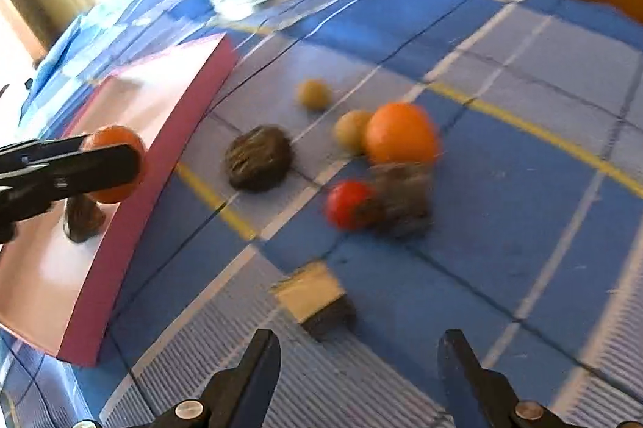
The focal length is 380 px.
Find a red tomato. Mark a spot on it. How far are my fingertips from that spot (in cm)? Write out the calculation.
Where the fingertips would meet: pixel (361, 340), depth ~ 12.9 cm
Red tomato: pixel (347, 200), depth ~ 18.1 cm
Forward = object depth - fingertip depth = 18.1 - 12.9 = 5.2 cm
Right of the fingertips ~ -0.6 cm
Down from the fingertips ~ -5.5 cm
Total distance = sqrt(forward**2 + right**2 + down**2) = sqrt(5.2**2 + (-0.6)**2 + (-5.5)**2) = 7.6 cm
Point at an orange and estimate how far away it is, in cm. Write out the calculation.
Location: (401, 134)
Edge pixels: (364, 134), (437, 133)
Size in pixels = sqrt((437 - 364)**2 + (134 - 133)**2) = 73 px
Real size ~ 3.8 cm
Distance from the camera = focal length * real size / size in pixels = 380 * 3.8 / 73 = 19.8 cm
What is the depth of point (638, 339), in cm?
13.5
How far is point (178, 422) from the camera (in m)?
0.068
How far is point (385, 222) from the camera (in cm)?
17.1
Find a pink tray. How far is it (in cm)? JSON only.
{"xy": [52, 291], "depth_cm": 22.5}
